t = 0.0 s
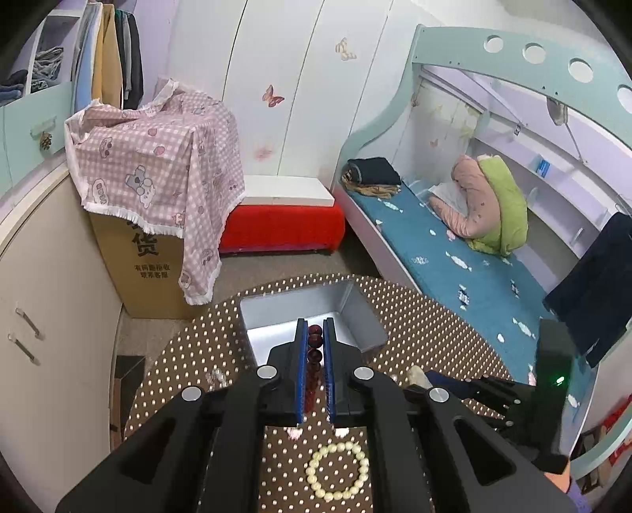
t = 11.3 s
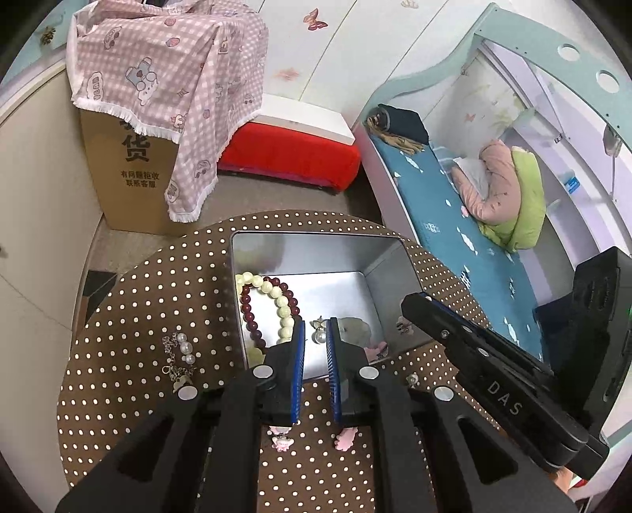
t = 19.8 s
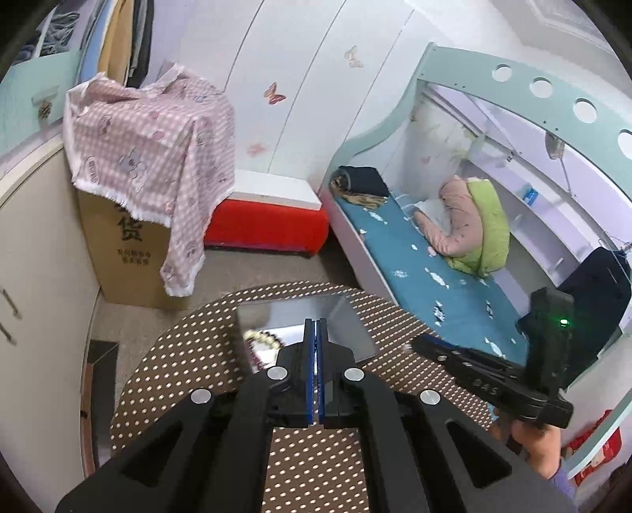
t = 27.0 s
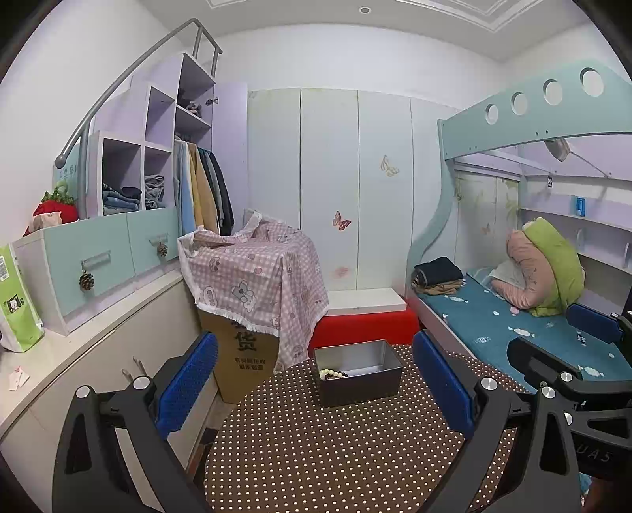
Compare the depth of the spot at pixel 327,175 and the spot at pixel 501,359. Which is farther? the spot at pixel 327,175
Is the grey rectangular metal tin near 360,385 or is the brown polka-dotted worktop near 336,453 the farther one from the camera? the grey rectangular metal tin
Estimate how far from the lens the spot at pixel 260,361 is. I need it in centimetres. 107.3 cm
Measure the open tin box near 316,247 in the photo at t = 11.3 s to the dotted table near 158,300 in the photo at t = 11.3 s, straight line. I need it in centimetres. 13.4 cm
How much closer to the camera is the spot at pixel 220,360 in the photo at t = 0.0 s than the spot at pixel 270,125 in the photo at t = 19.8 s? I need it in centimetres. 98.2 cm
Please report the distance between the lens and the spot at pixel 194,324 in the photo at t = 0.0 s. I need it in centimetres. 28.0 cm
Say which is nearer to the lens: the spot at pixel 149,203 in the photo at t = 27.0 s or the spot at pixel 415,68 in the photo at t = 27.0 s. the spot at pixel 149,203 in the photo at t = 27.0 s
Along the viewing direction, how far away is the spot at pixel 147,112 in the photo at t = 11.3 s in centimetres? 38.2 cm
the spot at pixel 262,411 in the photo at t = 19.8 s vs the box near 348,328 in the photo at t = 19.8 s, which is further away the box near 348,328 in the photo at t = 19.8 s
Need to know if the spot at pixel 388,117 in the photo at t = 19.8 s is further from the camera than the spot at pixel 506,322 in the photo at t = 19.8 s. yes
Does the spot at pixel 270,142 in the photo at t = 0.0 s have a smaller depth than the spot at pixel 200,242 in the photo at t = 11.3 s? no
